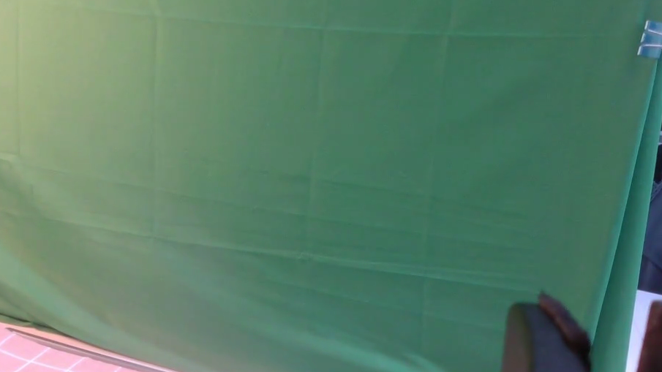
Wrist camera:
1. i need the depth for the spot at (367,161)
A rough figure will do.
Approximately 70 centimeters
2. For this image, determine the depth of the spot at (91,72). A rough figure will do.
Approximately 78 centimeters
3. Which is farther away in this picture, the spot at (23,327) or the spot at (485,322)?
The spot at (23,327)
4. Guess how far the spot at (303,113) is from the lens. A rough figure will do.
Approximately 71 centimeters
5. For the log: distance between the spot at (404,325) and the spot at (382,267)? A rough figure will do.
Approximately 7 centimeters
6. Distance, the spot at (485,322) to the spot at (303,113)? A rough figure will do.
Approximately 29 centimeters
